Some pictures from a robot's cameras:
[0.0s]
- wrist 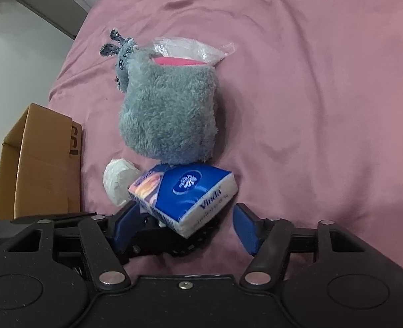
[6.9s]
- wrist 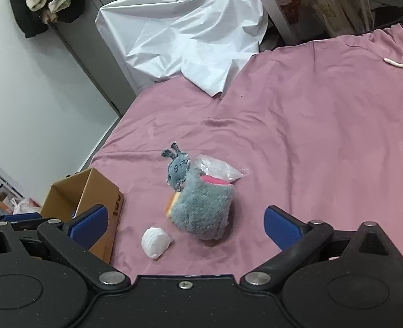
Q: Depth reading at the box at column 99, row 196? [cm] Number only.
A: 40
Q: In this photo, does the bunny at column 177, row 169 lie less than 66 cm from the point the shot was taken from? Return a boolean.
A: true
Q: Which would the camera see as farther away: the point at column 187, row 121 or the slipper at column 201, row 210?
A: point at column 187, row 121
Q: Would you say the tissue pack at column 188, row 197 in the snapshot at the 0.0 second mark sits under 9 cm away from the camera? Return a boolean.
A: false
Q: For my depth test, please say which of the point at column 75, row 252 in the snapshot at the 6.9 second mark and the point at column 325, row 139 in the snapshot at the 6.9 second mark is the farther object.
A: point at column 325, row 139 in the snapshot at the 6.9 second mark
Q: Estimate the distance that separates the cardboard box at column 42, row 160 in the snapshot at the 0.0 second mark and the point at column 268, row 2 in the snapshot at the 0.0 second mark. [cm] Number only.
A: 31
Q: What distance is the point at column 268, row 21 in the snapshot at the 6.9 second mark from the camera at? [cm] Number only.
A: 64
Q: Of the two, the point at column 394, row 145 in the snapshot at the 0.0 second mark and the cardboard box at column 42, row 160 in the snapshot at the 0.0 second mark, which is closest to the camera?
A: point at column 394, row 145 in the snapshot at the 0.0 second mark
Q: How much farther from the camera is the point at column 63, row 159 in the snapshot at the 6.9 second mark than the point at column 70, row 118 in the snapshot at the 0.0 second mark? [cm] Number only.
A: 107
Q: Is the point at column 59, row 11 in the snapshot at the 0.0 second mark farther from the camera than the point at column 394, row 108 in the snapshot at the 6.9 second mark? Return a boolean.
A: true
